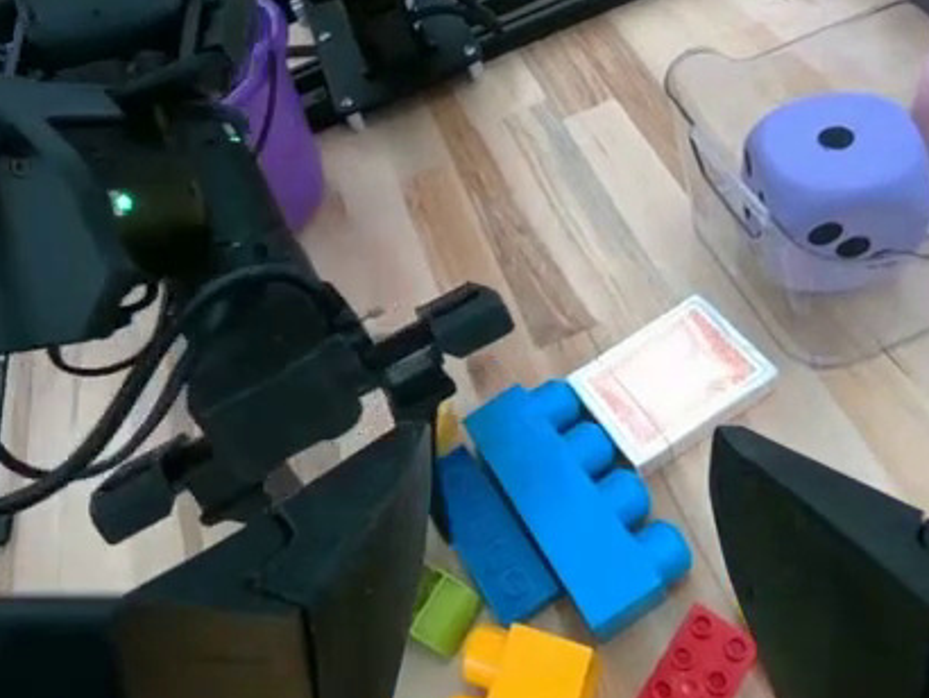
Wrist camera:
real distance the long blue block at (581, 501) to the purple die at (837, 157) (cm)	21
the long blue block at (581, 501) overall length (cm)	13
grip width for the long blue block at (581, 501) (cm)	5
